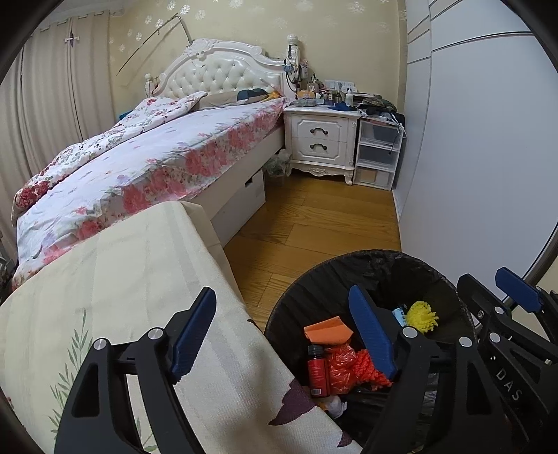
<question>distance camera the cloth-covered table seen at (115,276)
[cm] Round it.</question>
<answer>Approximately 18 cm</answer>
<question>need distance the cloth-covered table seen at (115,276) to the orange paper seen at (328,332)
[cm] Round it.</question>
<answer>Approximately 26 cm</answer>
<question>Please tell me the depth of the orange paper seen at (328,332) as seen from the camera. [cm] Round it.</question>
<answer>Approximately 24 cm</answer>
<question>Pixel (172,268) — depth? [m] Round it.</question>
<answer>Approximately 0.19 m</answer>
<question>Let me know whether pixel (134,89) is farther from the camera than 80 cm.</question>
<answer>Yes</answer>
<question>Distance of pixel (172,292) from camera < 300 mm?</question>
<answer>Yes</answer>
